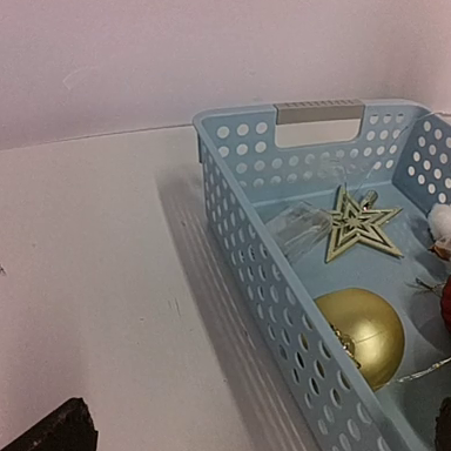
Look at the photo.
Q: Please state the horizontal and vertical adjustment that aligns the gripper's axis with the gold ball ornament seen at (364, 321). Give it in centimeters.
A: 4.6 cm to the right and 3.4 cm down
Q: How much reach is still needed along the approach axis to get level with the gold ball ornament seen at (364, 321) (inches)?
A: 3.3 in
